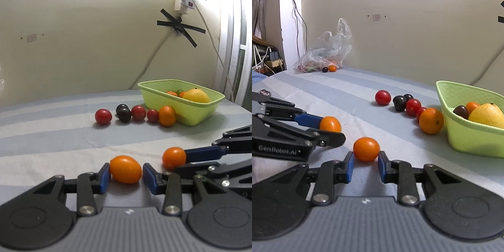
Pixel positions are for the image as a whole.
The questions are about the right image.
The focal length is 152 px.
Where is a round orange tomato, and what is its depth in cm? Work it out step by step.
Pixel: (366, 149)
Edges: (360, 161), (370, 137)
Apparent size = √((370 - 360)² + (161 - 137)²) = 26 px
True size ≈ 2.7 cm
Depth = focal length × true size / apparent size = 152 × 2.7 / 26 = 15.8 cm
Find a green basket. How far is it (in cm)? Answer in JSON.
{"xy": [475, 137], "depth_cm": 14.1}
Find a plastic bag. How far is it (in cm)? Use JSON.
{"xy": [326, 51], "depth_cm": 57.9}
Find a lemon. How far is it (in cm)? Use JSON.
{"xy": [488, 116], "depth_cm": 14.4}
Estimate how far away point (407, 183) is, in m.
0.073
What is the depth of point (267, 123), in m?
0.122
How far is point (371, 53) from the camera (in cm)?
55.7
